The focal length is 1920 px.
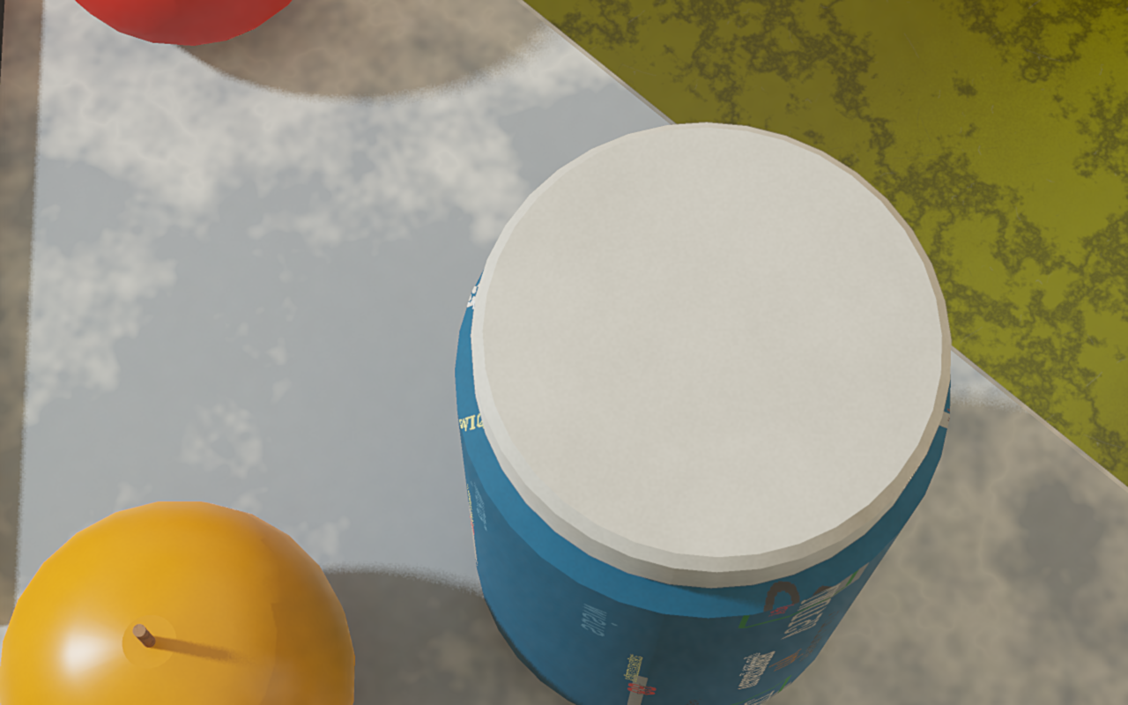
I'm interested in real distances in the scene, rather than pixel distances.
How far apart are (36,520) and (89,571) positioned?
7.5cm

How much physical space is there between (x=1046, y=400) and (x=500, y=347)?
1.124 meters

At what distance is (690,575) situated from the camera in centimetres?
31.6

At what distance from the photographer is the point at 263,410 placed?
0.467 meters

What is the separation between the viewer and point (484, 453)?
33.6 centimetres

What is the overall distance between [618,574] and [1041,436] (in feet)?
0.578

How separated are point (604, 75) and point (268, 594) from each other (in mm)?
179

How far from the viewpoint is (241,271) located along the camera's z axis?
0.479m

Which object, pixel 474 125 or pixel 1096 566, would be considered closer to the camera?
pixel 1096 566

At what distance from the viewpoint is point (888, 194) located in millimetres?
1445

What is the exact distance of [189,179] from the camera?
48.8 cm

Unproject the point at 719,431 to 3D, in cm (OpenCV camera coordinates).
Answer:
(2.6, 1.3, 31.9)

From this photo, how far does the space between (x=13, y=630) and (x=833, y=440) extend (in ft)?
0.587

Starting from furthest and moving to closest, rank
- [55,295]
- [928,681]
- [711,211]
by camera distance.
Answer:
1. [55,295]
2. [928,681]
3. [711,211]

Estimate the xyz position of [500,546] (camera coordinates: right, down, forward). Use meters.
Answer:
(-0.012, 0.036, 0.360)

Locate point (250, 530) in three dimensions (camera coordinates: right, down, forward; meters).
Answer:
(-0.065, 0.037, 0.401)

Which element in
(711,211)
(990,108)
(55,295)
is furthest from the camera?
(990,108)

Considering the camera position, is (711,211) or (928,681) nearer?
(711,211)

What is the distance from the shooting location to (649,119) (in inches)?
19.51

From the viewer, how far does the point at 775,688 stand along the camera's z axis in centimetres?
42.4

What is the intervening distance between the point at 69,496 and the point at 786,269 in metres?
0.208

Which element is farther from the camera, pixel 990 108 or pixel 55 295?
pixel 990 108

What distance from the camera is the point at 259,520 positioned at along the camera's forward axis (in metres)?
0.412
